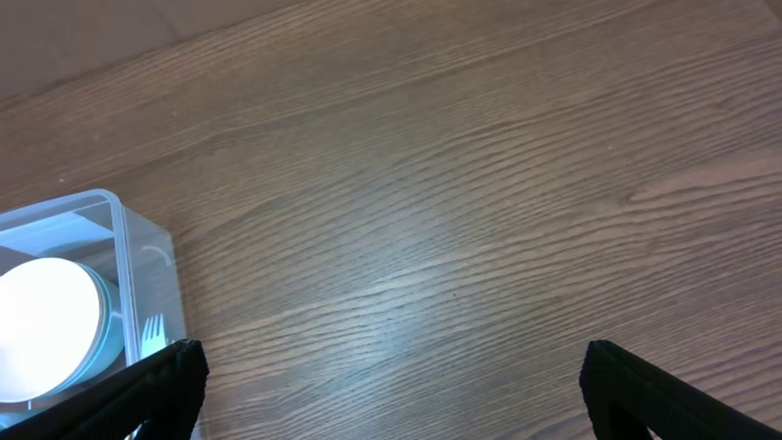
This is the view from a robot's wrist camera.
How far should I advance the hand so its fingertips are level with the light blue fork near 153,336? 187 millimetres
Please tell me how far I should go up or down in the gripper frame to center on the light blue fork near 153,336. down: 157 millimetres
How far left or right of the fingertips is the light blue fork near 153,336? left: 198 millimetres
